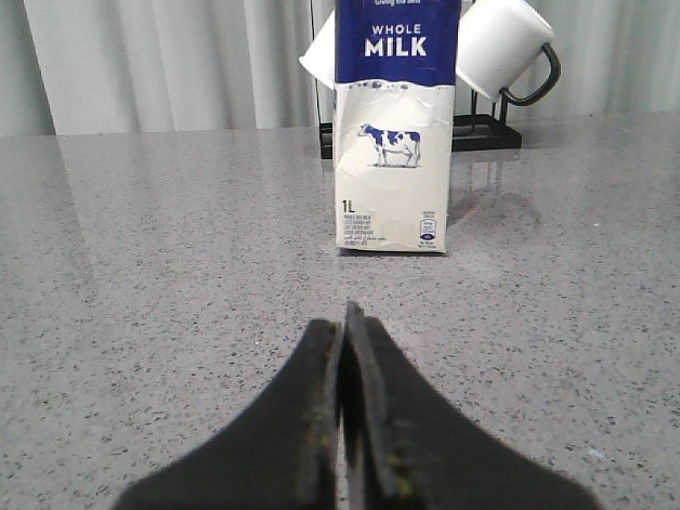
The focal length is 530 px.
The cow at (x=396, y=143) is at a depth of 12.7 in.
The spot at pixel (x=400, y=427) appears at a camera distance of 2.9 in.
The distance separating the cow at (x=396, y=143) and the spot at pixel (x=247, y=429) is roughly 10.6 in.
